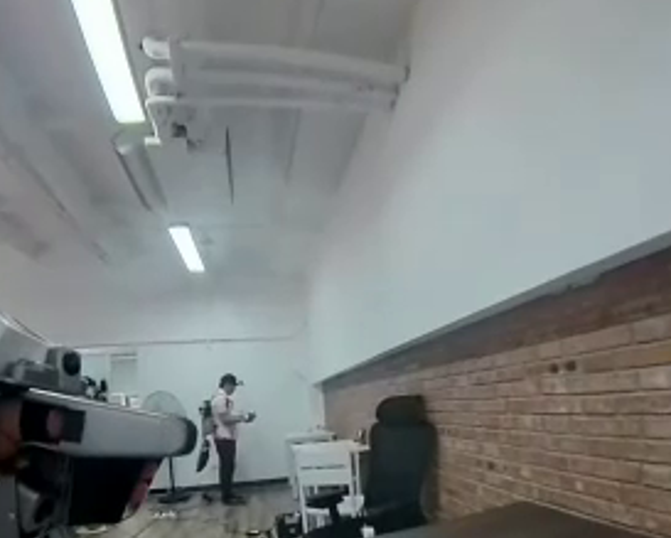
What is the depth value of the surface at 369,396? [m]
approx. 2.87m

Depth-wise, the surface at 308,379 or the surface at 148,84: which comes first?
the surface at 148,84

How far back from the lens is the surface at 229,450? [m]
approx. 4.35m

